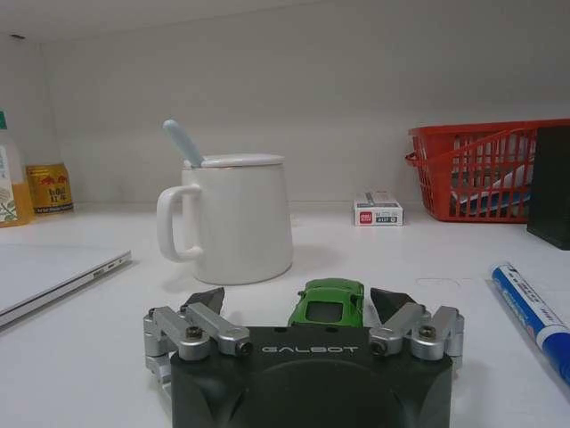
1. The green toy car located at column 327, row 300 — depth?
0.190m.
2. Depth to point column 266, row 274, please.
0.284m.
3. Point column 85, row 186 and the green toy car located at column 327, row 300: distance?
0.730m.
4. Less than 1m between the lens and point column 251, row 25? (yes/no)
Yes.
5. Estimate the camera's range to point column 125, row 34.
0.657m.
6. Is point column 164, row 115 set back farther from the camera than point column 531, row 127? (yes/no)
Yes.
